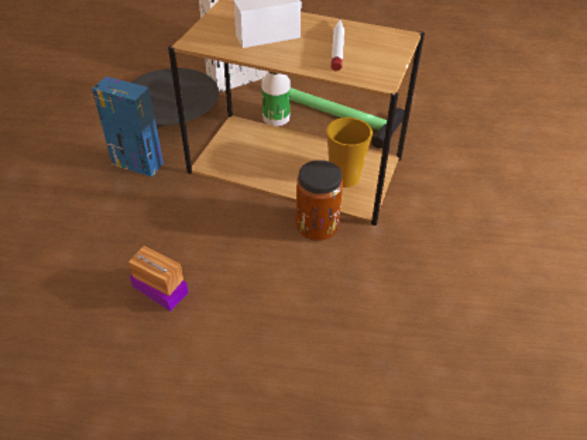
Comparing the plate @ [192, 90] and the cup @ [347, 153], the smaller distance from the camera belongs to the cup.
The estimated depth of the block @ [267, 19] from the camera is 87cm.
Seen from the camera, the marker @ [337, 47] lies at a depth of 86cm.
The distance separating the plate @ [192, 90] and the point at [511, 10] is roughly 88cm.
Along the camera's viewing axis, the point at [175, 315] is 88cm out.
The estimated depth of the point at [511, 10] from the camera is 153cm.
